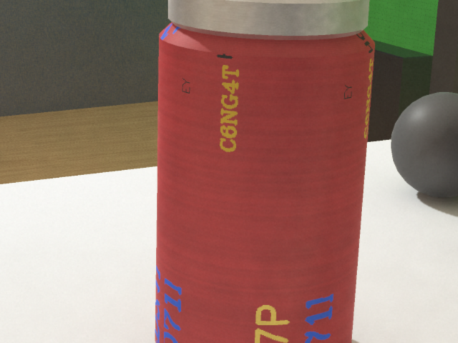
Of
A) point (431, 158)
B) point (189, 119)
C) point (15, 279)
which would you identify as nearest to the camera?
point (189, 119)

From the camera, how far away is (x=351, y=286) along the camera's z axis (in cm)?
38.3

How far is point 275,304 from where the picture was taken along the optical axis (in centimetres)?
36.0

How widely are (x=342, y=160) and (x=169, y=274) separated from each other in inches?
3.18

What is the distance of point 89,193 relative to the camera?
603mm

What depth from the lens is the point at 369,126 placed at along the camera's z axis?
11.145 ft

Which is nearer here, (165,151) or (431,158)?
(165,151)

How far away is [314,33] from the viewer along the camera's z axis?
1.104 ft

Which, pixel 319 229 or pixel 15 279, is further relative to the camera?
pixel 15 279

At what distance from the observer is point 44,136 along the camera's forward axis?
3630 millimetres

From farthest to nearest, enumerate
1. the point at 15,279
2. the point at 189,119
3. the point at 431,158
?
1. the point at 431,158
2. the point at 15,279
3. the point at 189,119

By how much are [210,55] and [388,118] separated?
9.874 feet

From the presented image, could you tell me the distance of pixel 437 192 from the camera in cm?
60.1

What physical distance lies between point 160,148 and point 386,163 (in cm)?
34.7

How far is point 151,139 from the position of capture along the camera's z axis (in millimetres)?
3643

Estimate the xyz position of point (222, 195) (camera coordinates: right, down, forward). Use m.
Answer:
(-0.002, 0.009, 0.350)

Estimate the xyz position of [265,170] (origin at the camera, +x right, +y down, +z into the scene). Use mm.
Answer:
(13, 0, 344)

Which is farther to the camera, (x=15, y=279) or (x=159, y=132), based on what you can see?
(x=15, y=279)

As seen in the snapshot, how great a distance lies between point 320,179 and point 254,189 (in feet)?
0.082

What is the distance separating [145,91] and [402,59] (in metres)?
1.387

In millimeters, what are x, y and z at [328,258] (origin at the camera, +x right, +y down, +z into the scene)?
(37, 33, 363)

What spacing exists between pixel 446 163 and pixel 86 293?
0.794 feet

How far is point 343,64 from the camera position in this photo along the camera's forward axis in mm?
343
